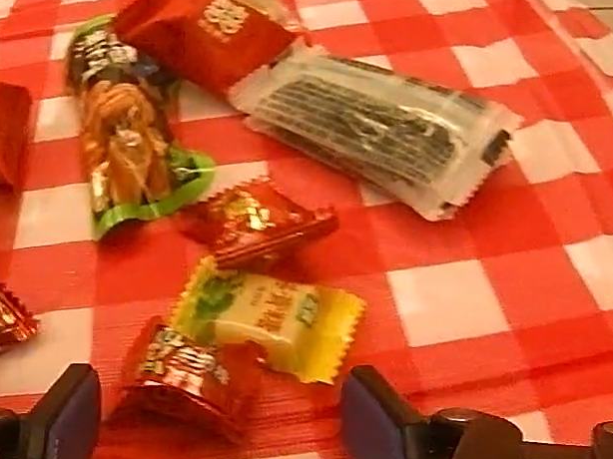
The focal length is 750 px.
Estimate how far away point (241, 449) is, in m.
0.17
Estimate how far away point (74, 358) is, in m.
0.20
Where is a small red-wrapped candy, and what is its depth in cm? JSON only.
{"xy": [179, 378], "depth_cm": 16.6}
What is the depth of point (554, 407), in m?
0.17
